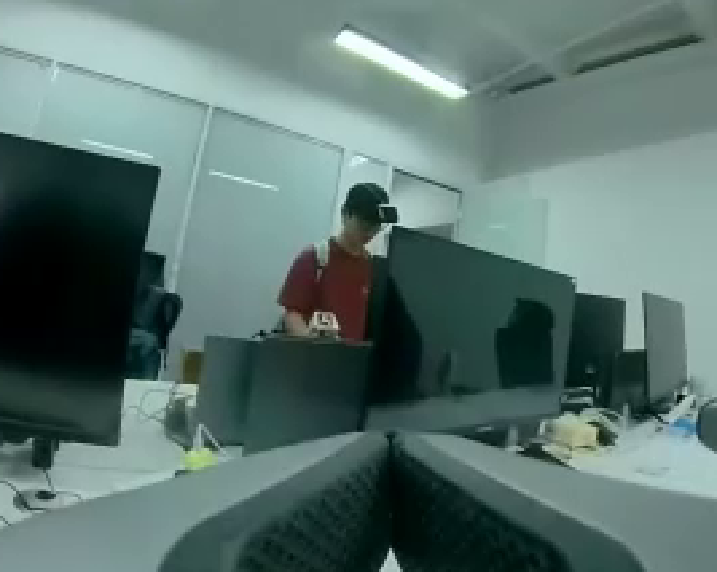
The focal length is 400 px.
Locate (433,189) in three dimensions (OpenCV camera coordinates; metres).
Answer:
(0.864, -1.113, 4.538)

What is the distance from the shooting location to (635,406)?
1406mm

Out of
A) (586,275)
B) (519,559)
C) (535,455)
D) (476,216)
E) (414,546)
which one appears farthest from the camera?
(476,216)

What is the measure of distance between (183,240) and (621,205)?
3842 millimetres

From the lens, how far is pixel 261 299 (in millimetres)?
3464

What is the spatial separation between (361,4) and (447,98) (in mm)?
1623

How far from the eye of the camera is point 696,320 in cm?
261.2

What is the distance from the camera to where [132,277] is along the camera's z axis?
492 millimetres

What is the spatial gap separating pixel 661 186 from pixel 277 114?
11.595 feet

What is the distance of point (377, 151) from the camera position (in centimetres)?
402.4

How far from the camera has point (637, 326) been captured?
9.850 feet

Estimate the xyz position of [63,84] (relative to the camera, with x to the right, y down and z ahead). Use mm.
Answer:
(-2322, -1487, 2564)

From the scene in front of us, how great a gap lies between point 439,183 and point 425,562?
4640 mm

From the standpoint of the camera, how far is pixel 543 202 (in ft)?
12.998

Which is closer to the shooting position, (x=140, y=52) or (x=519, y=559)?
(x=519, y=559)

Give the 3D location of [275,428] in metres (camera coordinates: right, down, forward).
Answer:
(-0.152, 0.260, 0.730)

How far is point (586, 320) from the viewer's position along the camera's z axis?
5.141ft

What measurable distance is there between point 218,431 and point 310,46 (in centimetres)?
383.0

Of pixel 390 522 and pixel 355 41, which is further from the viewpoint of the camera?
pixel 355 41

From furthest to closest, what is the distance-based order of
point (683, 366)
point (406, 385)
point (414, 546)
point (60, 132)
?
point (60, 132), point (683, 366), point (406, 385), point (414, 546)

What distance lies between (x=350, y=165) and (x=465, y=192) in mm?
1664

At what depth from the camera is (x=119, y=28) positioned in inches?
107.44
